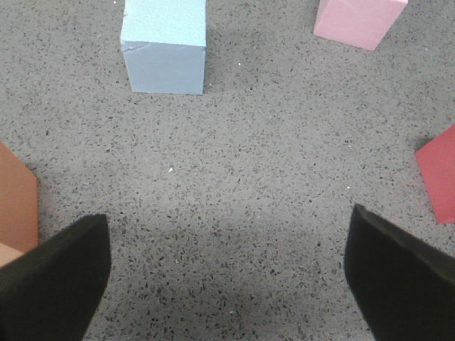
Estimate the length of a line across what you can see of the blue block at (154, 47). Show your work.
Actual size ≈ 5.9 cm
Opposite edges: (121, 47), (205, 47)
Size in the image = 205 - 121 = 84 px
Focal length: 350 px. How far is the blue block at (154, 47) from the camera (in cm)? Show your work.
Distance = focal length · actual size / size in the image = 350 · 5.9 / 84 = 24.6 cm
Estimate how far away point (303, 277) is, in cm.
24.5
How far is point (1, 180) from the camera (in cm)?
19.4
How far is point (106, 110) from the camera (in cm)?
28.4
